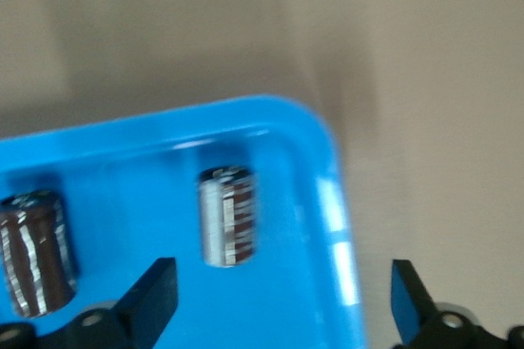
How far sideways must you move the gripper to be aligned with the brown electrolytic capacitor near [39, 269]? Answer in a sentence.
The horizontal offset in the image from the tool tip to the brown electrolytic capacitor near [39, 269] is 131 millimeters to the left.
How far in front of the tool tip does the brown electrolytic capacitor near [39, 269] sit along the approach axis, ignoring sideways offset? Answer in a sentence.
For the fingertips to be even with the brown electrolytic capacitor near [39, 269], the arm must advance 28 millimeters.
